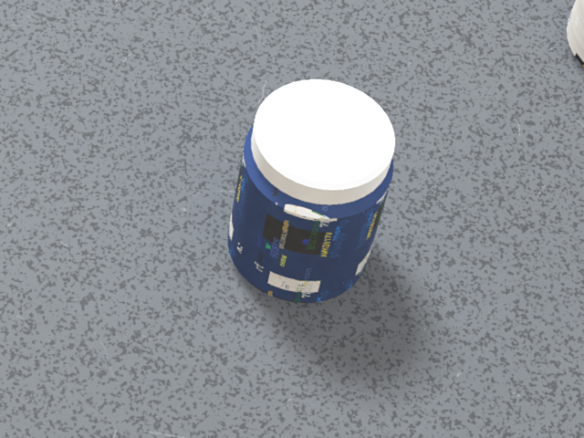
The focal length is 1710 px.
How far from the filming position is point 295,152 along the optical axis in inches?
30.30

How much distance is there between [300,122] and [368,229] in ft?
0.202

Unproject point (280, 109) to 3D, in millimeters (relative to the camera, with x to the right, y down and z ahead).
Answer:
(-5, -50, 784)

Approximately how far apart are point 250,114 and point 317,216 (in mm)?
144

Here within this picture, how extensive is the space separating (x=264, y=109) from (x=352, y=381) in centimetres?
13.8

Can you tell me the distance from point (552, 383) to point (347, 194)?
0.148 meters

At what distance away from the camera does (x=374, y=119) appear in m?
0.788

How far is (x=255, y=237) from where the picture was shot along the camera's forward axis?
80.5 cm

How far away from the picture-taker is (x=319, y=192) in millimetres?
764

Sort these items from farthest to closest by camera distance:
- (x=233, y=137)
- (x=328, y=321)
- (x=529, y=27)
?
(x=529, y=27)
(x=233, y=137)
(x=328, y=321)

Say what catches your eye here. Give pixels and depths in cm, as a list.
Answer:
- jar (310, 191): 76.4 cm

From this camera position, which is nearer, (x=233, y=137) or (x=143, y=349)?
(x=143, y=349)

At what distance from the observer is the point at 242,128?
89.8 centimetres

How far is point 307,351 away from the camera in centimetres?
81.9

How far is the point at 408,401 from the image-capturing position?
0.810 m

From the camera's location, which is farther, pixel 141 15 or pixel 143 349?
pixel 141 15

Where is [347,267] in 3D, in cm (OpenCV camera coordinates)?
(2.6, 2.3, 81.6)

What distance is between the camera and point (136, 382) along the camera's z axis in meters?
0.796
